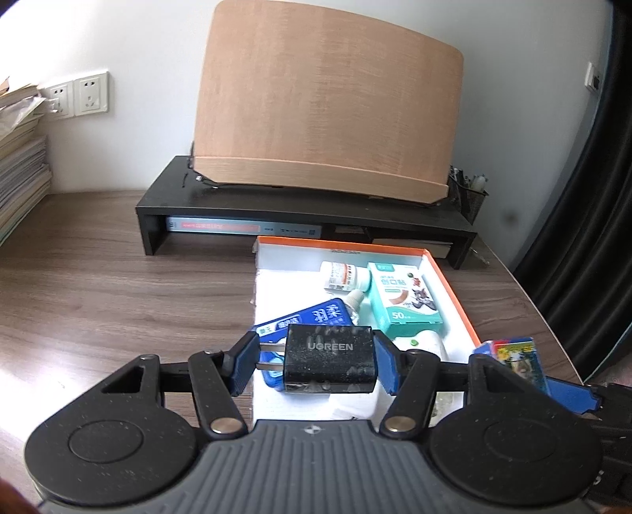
Operator: So how far away from us is the point at (x=463, y=384) in this picture?
Robot: 90 millimeters
Operator: Quick one: depth of the point at (x=136, y=242)?
Robot: 375 millimeters
Operator: Of the point at (x=229, y=203) and the point at (x=261, y=224), which sits deeper in the scene?
Robot: The point at (x=261, y=224)
Operator: For this image, determine the depth of the point at (x=417, y=288).
Robot: 341 millimeters
Operator: Under 200 millimeters from the camera, the point at (x=442, y=367)? Write 1 for yes and 0 for no.
Robot: 1
